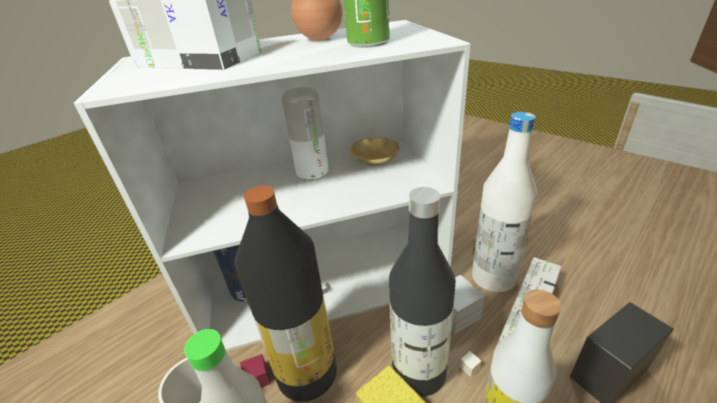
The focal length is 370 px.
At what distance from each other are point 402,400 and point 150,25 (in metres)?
0.53

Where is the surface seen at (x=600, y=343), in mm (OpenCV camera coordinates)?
(292, 171, 450)

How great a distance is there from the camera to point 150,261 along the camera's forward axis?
82.71 inches

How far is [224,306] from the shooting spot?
2.134 feet

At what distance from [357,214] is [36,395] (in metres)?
0.54

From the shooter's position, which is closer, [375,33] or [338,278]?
[375,33]

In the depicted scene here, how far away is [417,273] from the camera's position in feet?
1.29

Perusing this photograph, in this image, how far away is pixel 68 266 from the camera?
2.11 metres

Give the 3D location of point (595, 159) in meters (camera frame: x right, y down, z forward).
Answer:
(0.619, -0.110, 0.975)

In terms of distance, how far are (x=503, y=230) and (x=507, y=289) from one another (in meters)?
0.13

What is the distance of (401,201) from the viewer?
0.53 metres

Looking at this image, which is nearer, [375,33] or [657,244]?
[375,33]

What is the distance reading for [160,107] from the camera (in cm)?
55.2

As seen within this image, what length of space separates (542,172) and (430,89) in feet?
1.80

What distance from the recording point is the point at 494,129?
3.845ft

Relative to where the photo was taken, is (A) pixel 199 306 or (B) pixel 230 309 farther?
(B) pixel 230 309

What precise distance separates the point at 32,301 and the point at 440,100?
2.35 meters

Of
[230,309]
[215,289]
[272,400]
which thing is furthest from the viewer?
[215,289]

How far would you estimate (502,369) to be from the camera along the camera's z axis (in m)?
0.38

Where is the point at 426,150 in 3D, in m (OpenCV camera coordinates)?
(0.109, -0.081, 0.598)

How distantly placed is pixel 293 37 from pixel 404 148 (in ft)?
0.84

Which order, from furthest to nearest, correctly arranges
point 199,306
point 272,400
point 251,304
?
point 199,306
point 272,400
point 251,304

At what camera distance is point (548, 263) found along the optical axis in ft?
2.08
